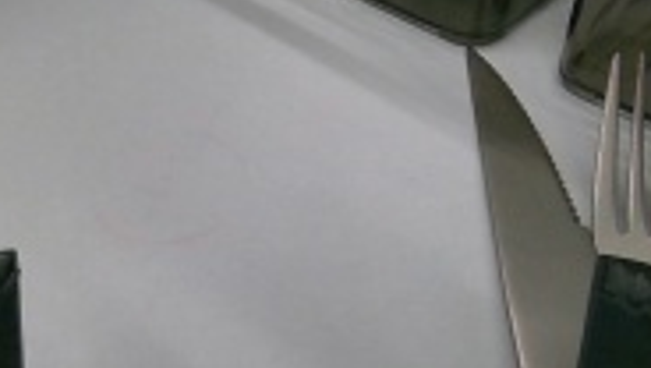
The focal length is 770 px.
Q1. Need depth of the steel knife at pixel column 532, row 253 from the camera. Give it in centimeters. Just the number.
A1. 17.2

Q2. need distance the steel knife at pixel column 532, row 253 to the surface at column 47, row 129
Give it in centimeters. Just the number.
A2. 12.9

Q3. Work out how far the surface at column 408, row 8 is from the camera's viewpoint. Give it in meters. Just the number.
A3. 0.233

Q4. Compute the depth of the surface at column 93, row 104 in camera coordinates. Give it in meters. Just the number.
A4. 0.213

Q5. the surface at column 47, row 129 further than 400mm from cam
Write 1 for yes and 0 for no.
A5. 0

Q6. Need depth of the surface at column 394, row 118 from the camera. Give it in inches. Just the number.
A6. 8.1

